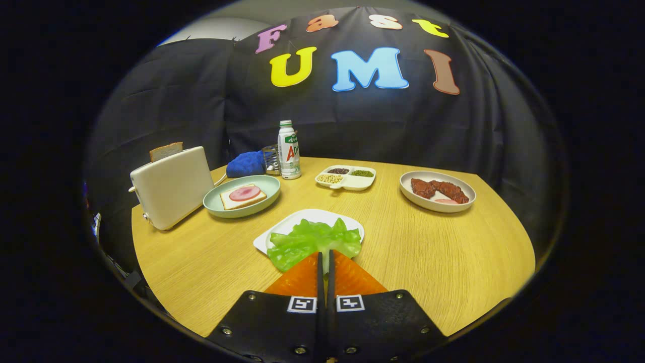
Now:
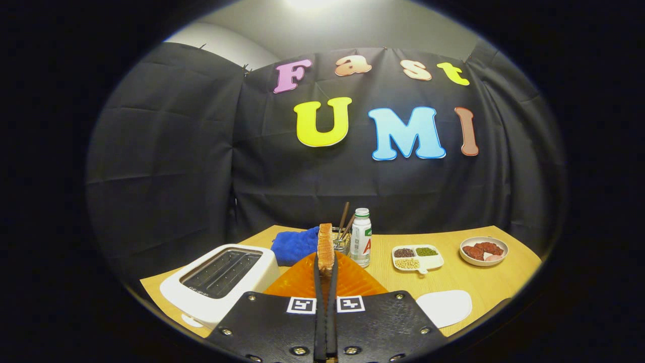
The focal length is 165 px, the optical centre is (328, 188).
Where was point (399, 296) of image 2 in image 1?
on the gripper
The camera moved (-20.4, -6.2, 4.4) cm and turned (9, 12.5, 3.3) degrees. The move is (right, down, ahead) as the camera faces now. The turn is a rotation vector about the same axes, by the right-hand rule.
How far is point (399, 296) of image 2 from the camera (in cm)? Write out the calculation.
Match in image 1: it moves with the camera, so can't triangulate
Depth by eye ~ 5.9 cm
